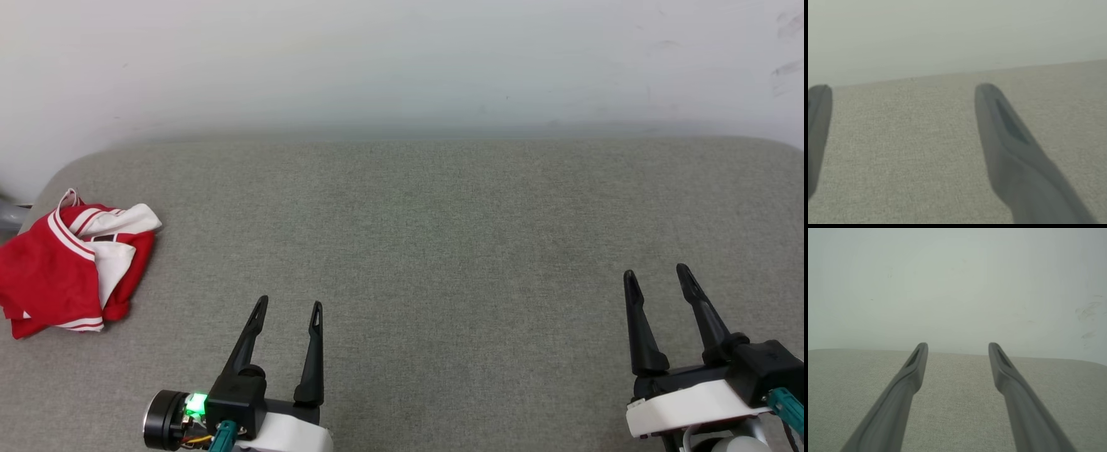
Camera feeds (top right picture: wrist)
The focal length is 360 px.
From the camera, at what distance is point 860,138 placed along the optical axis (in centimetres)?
35.2

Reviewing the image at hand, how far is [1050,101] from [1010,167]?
0.350 metres

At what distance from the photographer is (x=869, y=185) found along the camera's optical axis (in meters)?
0.296

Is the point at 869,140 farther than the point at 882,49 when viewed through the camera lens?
No

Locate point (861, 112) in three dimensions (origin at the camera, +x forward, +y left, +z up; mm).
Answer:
(399, 107, -1)

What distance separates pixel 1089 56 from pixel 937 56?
0.981 feet

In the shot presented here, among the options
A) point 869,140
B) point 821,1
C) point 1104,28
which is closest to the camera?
point 869,140

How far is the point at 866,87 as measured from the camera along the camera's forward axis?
46.2cm

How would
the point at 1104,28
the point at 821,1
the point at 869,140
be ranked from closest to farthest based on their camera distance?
the point at 869,140
the point at 821,1
the point at 1104,28

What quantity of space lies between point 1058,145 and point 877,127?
176 mm

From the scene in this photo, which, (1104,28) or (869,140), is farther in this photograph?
(1104,28)

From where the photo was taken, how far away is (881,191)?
29.1cm

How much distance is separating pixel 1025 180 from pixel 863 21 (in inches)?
22.11

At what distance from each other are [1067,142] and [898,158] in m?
0.156

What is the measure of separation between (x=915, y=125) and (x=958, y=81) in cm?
12.4

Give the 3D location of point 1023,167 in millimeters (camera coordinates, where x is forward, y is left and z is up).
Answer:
(76, -13, -11)

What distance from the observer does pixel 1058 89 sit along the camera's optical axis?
443mm

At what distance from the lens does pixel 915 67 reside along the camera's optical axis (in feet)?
2.120

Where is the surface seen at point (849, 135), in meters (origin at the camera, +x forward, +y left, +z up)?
(0.357, 0.108, -0.024)

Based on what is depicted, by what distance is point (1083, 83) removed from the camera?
1.502 ft

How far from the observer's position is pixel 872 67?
62.8 centimetres

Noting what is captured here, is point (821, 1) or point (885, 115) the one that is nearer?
point (885, 115)

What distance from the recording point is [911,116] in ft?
1.272
